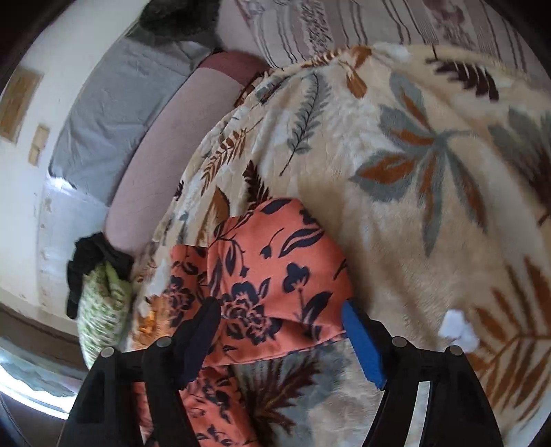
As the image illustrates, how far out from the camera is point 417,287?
121 mm

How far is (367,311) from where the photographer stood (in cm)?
14.0

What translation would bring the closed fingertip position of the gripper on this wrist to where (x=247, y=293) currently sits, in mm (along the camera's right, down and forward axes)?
(-27, 5, 38)

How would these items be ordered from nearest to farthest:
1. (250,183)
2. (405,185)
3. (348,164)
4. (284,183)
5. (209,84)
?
(405,185), (348,164), (284,183), (250,183), (209,84)

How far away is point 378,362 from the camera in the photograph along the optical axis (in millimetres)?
64

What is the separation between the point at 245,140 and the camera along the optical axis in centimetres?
35.8

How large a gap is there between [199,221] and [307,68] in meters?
0.390

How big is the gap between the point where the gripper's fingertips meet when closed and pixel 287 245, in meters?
0.045

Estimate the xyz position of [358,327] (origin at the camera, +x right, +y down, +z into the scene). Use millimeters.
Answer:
(37, 40, 88)

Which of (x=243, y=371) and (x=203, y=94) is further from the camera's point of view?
(x=203, y=94)

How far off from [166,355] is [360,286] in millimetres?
137

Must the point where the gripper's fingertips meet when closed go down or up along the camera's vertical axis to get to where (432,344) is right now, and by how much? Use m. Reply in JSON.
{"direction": "down", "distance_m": 0.030}

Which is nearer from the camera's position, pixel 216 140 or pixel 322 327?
pixel 322 327

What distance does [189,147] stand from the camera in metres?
0.475

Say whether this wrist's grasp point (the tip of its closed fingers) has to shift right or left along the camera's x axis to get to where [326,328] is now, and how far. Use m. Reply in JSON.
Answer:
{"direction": "right", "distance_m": 0.029}

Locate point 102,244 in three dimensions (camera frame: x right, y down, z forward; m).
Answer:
(-0.602, 0.008, 0.533)

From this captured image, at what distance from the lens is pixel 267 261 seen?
16.5 centimetres

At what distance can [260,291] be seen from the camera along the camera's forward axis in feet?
0.523

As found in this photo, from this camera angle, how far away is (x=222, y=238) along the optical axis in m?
0.214

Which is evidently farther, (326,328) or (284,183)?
(284,183)

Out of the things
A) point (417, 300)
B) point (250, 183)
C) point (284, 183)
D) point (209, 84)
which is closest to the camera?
point (417, 300)

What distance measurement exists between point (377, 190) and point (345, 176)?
1.56 inches

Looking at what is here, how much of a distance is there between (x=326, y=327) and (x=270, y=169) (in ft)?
0.752

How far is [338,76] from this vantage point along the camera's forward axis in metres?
0.256

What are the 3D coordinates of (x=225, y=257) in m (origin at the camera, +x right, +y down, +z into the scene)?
(-0.052, 0.015, 0.200)

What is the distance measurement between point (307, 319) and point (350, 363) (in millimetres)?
56

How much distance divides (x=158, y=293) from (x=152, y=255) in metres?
0.180
